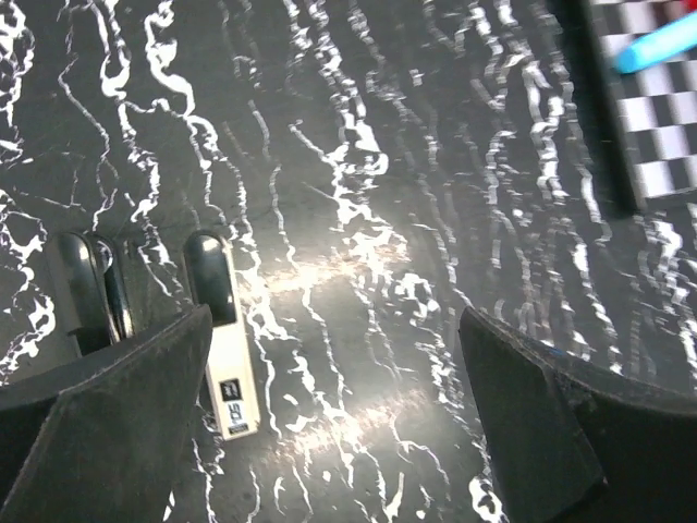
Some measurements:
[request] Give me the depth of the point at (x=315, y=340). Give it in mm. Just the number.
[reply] 351
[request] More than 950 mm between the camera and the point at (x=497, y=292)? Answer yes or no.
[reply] No
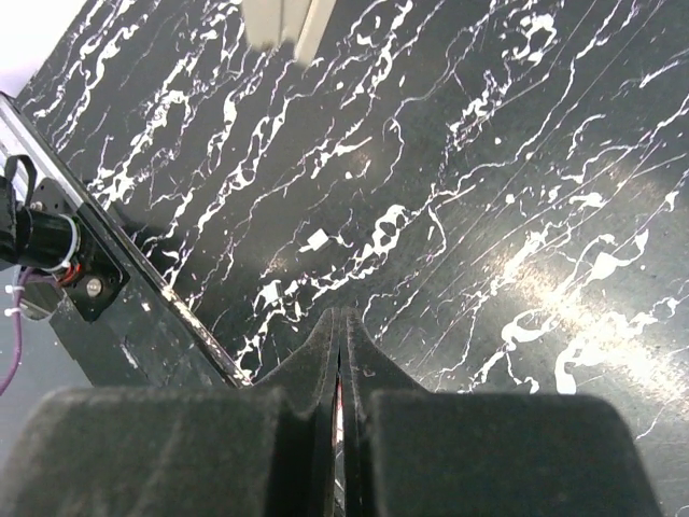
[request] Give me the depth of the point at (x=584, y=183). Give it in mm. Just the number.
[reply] 305
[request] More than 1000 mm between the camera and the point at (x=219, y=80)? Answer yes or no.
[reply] No
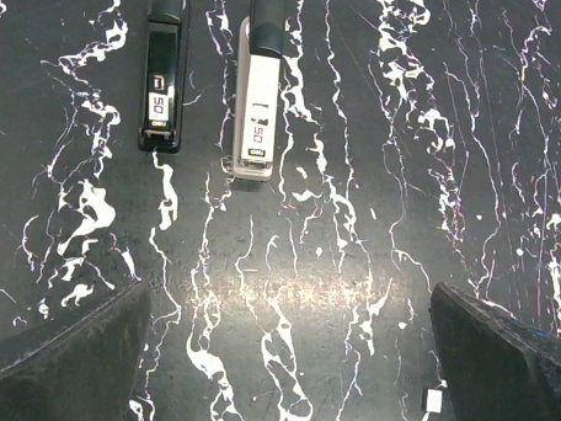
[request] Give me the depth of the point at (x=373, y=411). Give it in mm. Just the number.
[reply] 360
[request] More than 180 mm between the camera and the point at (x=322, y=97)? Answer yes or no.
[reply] Yes
